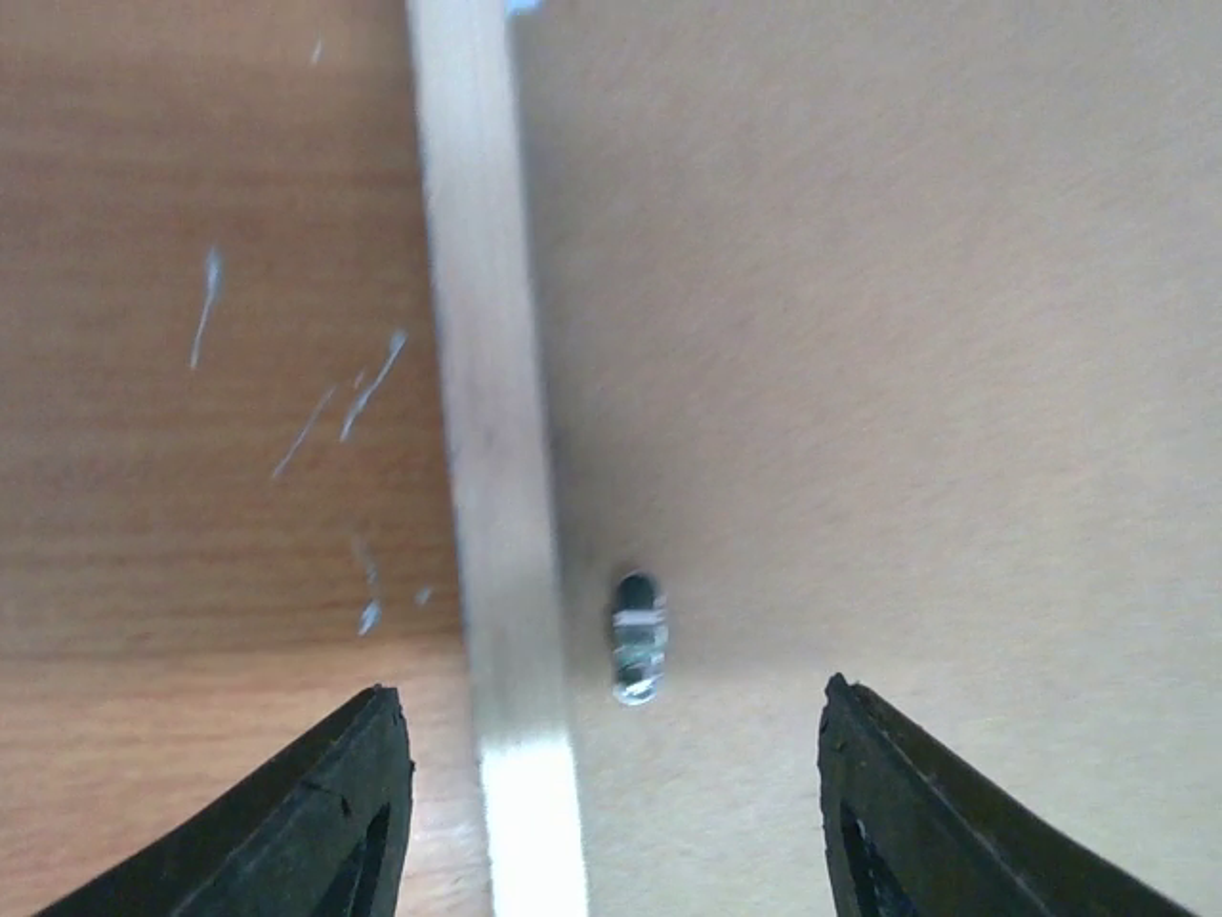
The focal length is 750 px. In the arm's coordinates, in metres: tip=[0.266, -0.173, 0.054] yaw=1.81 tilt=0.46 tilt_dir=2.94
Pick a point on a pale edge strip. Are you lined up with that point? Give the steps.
Pale edge strip: at (487, 440)
Spot straight below the gripper: (570, 653)
Error right in the picture ≈ -0.015 m
Error up in the picture ≈ 0.039 m
Picture right, in the arm's axes = (cos(yaw), sin(yaw)) = (cos(1.81), sin(1.81)) = (-0.237, 0.972)
Picture up, in the arm's axes = (-sin(yaw), cos(yaw)) = (-0.972, -0.237)
Move = error right × picture right + error up × picture up = -0.015 × (-0.237, 0.972) + 0.039 × (-0.972, -0.237) = (-0.034, -0.024) m
Target = tip + move = (0.266, -0.173) + (-0.034, -0.024) = (0.232, -0.197) m
Length of the move = √((-0.034)² + (-0.024)²) = 0.042 m
Lined up (within 0.02 m)? 0.042 ≥ 0.02, so no
